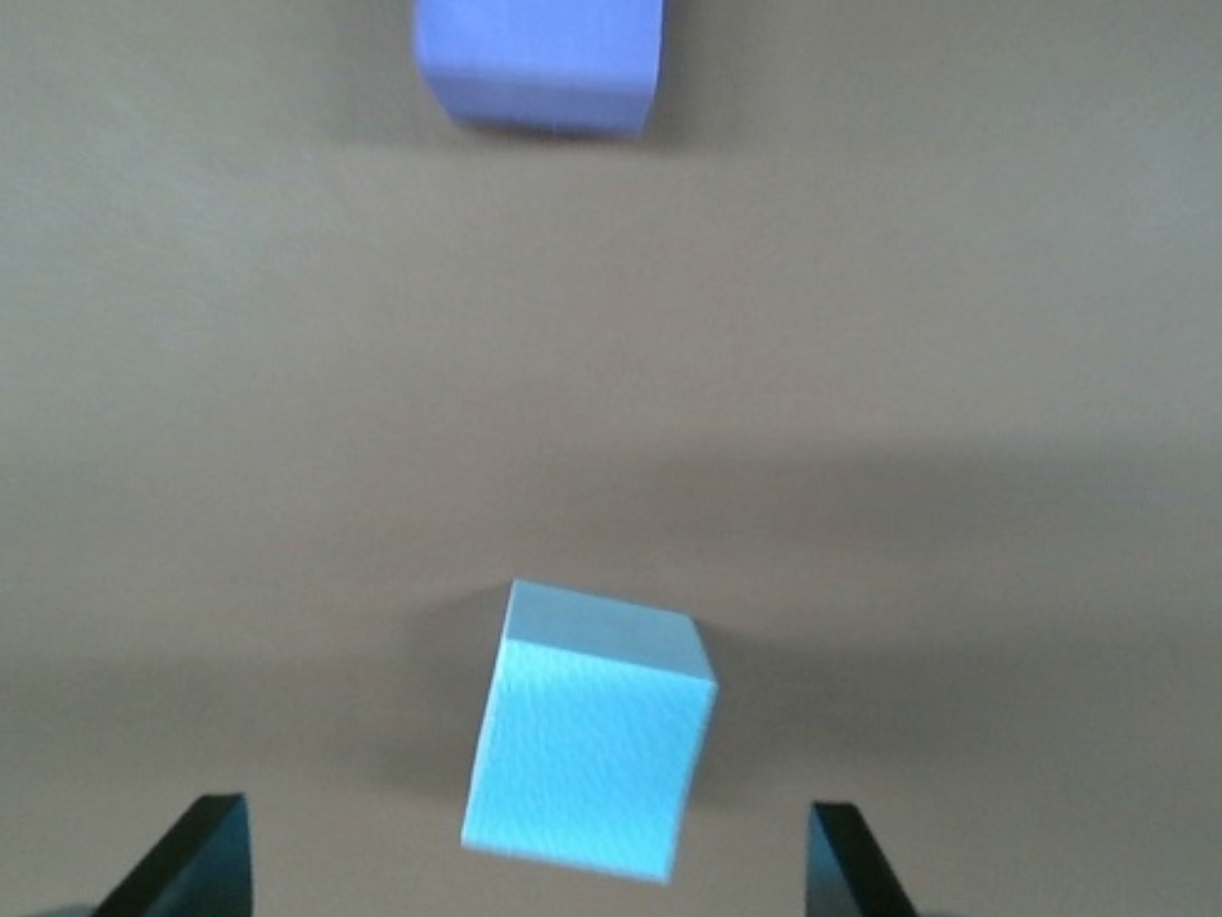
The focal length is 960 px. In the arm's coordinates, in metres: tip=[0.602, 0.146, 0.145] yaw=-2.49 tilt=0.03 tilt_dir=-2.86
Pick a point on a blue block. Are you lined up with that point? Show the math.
Blue block: pixel (603, 692)
Going straight down, the gripper lands at: (547, 654)
Error right in the image ≈ 0.014 m
Error up in the image ≈ -0.011 m
Image right, in the arm's axes = (cos(yaw), sin(yaw)) = (cos(-2.49), sin(-2.49)) = (-0.795, -0.606)
Image up, in the arm's axes = (-sin(yaw), cos(yaw)) = (0.606, -0.795)
Move = error right × image right + error up × image up = 0.014 × (-0.795, -0.606) + (-0.011) × (0.606, -0.795) = (-0.018, 0.000) m
Target = tip + move = (0.602, 0.146) + (-0.018, 0.000) = (0.584, 0.146) m
Length of the move = √((-0.018)² + 0.000²) = 0.018 m
Lined up (within 0.02 m)? 0.018 < 0.02, so yes
